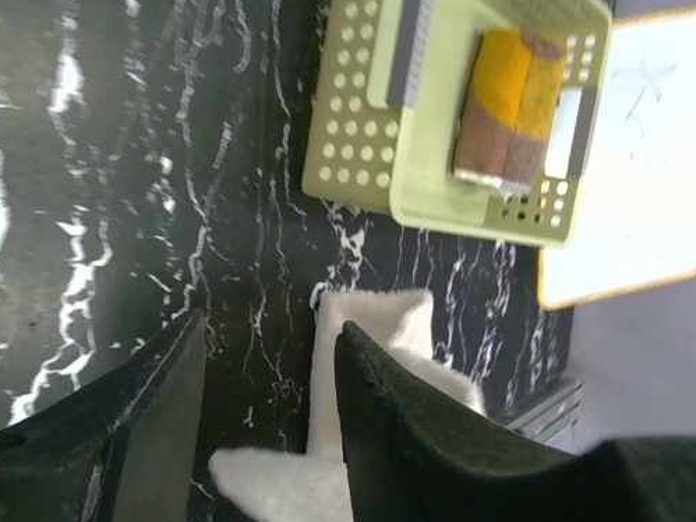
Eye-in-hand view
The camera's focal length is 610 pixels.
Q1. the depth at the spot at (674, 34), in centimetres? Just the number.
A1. 62.0

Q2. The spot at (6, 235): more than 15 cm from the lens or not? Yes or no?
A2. Yes

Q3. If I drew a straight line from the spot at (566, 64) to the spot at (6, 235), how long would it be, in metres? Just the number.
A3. 0.501

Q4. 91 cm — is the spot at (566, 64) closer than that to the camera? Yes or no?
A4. Yes

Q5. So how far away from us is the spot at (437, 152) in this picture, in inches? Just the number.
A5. 20.7

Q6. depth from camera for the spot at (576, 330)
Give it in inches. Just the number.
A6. 36.1

